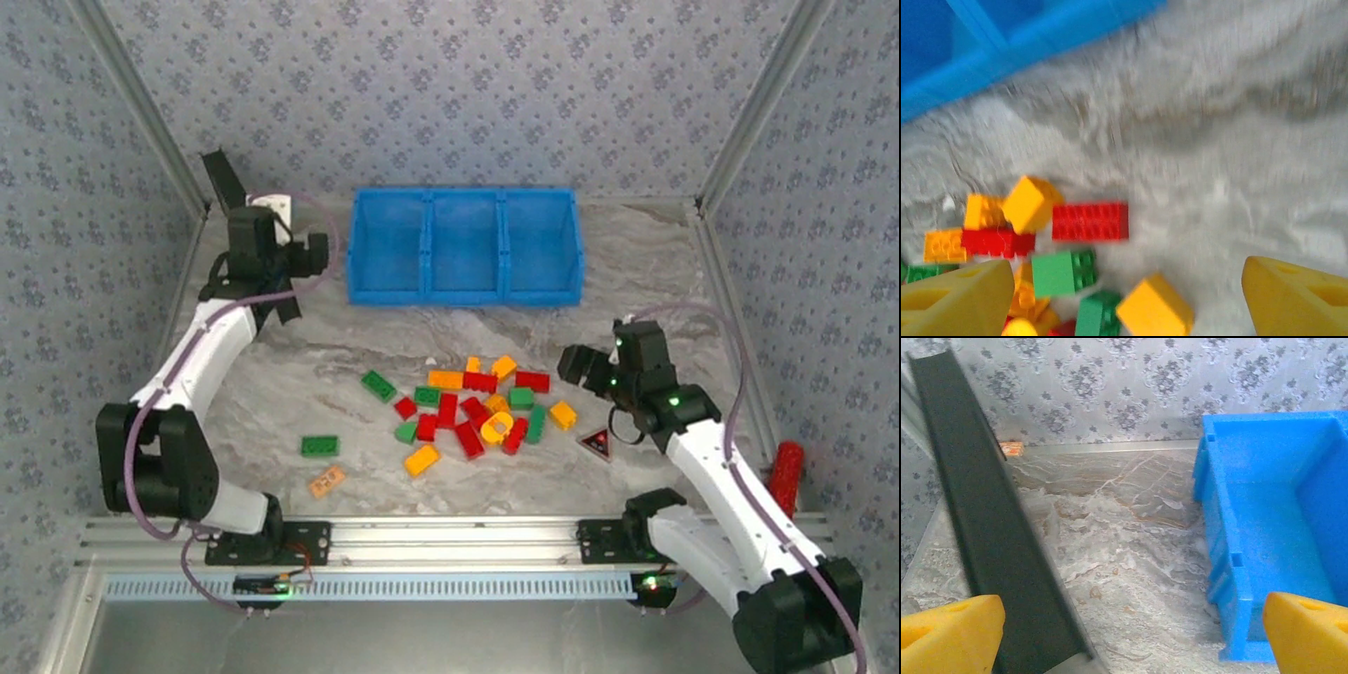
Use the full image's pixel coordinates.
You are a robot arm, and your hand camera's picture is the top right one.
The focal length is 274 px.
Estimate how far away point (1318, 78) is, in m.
0.191
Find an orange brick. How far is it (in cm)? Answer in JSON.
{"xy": [1155, 306], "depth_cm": 17.8}
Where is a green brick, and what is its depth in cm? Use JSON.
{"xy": [1062, 273], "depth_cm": 20.7}
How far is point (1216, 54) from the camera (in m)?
0.223
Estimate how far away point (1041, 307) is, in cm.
23.3
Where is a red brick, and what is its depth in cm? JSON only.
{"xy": [1090, 220], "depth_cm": 21.8}
